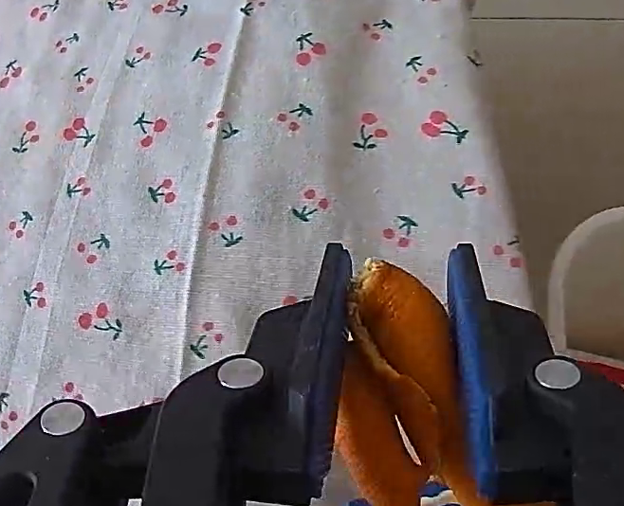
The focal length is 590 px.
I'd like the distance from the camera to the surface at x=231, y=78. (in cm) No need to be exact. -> It's 24 centimeters away.
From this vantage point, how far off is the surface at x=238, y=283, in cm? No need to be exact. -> Around 21 centimeters.
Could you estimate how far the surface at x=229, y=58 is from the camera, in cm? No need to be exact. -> It's roughly 24 centimeters from the lens.
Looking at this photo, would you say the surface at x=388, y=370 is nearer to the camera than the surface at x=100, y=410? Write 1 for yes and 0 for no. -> 1
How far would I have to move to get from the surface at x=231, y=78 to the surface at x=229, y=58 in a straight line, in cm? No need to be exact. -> About 1 centimeter apart.
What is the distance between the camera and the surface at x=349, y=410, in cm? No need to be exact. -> I'd estimate 11 centimeters.
